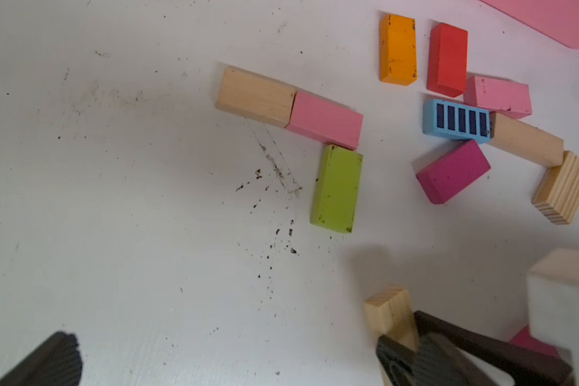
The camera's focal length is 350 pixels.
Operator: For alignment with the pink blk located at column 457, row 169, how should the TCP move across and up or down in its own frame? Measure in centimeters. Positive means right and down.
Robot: +17.6, +5.6
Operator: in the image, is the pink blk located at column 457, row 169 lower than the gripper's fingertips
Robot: Nope
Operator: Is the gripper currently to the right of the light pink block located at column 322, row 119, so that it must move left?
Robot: Nope
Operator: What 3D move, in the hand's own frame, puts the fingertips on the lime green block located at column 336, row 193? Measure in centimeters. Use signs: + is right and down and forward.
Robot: +6.6, +5.8, +16.4
